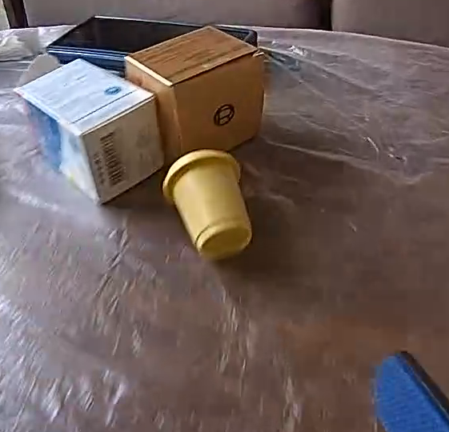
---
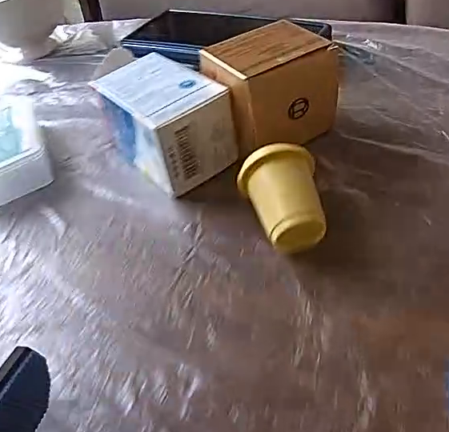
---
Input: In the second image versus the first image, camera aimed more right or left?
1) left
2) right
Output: 1)
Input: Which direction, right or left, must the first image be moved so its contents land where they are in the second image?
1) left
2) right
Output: 2)
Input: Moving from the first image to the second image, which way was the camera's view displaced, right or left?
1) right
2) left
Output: 2)
